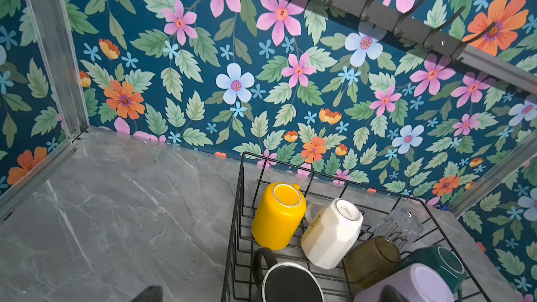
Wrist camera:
Suppose you stand behind the camera facing the same way. Which shoulder, left or right, is the dark green mug located at column 433, row 256 closer to? Format: JSON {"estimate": "right"}
Would a leftward swipe starting at the dark green mug located at column 433, row 256, as seen by the camera, head toward the white mug located at column 331, row 235? Format: JSON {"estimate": "yes"}
A mislabeled point sits on the lilac tumbler located at column 416, row 282 although it was supposed to mark the yellow mug located at column 280, row 210. Is the mistake an offset to the right or left? Format: JSON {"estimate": "right"}
In a horizontally flipped copy of this photo, which side would the yellow mug located at column 280, row 210 be on compared with the lilac tumbler located at column 416, row 282, right or left? Format: JSON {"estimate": "right"}
